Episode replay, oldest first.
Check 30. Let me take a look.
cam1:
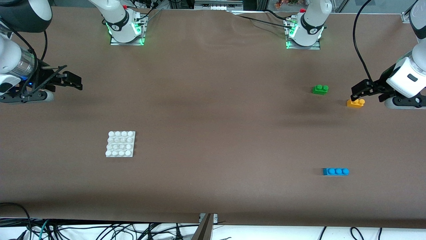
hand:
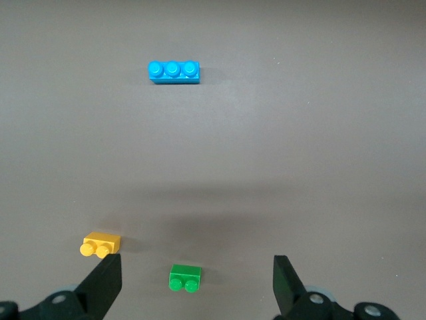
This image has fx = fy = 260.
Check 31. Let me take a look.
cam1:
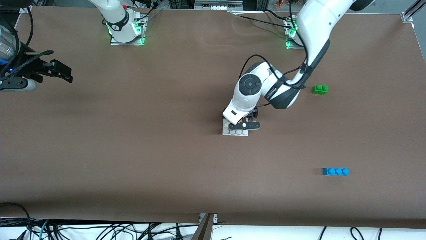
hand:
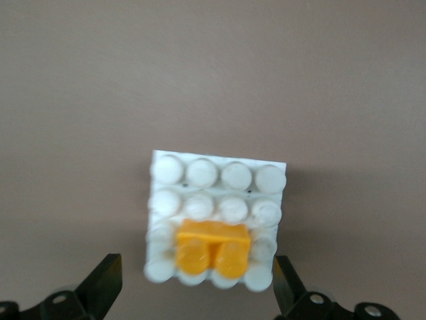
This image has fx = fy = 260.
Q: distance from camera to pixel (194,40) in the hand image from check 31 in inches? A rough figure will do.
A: Pixel (194,40) in the hand image from check 31 sits 9 inches from the camera.
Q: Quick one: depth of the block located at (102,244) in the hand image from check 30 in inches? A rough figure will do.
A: From where the picture was taken, the block located at (102,244) in the hand image from check 30 is about 20 inches away.
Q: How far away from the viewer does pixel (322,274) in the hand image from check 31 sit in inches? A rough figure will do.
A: Along the camera's viewing axis, pixel (322,274) in the hand image from check 31 is 11 inches out.
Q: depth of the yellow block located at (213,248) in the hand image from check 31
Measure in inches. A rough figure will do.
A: The yellow block located at (213,248) in the hand image from check 31 is at a depth of 9 inches.
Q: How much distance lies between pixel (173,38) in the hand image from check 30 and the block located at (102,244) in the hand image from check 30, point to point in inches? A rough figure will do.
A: distance from pixel (173,38) in the hand image from check 30 to the block located at (102,244) in the hand image from check 30 is roughly 17 inches
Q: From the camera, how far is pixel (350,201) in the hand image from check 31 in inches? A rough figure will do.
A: In camera coordinates, pixel (350,201) in the hand image from check 31 has a depth of 10 inches.
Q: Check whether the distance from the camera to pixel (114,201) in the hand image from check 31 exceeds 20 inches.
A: No
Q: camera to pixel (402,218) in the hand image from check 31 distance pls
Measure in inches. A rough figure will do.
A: The distance from the camera to pixel (402,218) in the hand image from check 31 is 10 inches.
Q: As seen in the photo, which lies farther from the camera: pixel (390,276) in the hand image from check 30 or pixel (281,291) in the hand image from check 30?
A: Of pixel (390,276) in the hand image from check 30 and pixel (281,291) in the hand image from check 30, the more distant from the viewpoint is pixel (390,276) in the hand image from check 30.
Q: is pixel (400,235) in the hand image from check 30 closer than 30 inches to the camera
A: Yes
